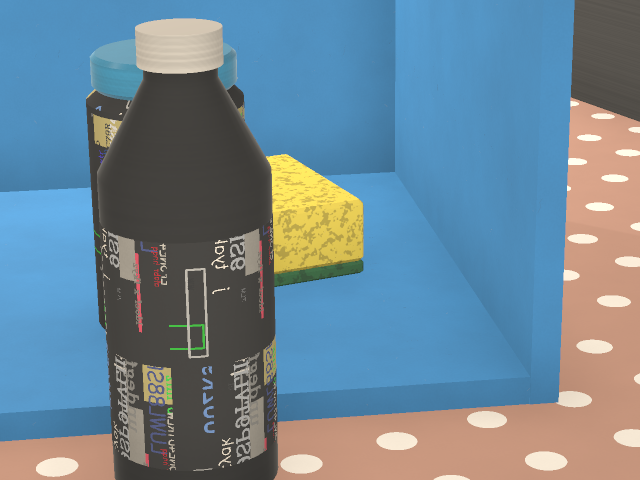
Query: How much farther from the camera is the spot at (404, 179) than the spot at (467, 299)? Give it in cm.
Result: 16.9
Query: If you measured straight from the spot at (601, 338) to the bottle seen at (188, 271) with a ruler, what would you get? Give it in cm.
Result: 24.8
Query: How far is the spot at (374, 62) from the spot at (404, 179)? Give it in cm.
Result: 6.9
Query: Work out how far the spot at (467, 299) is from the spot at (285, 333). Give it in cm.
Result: 9.2
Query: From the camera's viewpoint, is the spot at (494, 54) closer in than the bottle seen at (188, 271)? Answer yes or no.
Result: no
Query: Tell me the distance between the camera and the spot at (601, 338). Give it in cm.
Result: 72.0
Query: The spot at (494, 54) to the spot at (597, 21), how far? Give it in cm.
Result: 44.9
